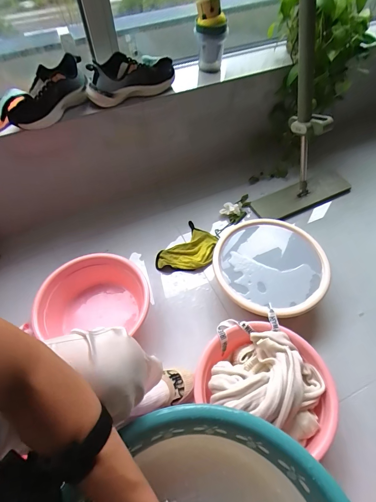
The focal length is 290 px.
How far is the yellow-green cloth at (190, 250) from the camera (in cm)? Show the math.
Edges: (156, 256), (212, 256)
Actual size across the view ≈ 19.4 cm
Size in pixels = 212 − 156 = 56 px
Distance from the camera = focal length × actual size / size in pixels = 290 × 19.4 / 56 = 100.5 cm
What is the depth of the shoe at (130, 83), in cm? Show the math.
Edges: (85, 90), (173, 66)
Actual size across the view ≈ 27.8 cm
Size in pixels = √((173 − 85)² + (90 − 66)²) = 91 px
Distance from the camera = focal length × actual size / size in pixels = 290 × 27.8 / 91 = 88.6 cm
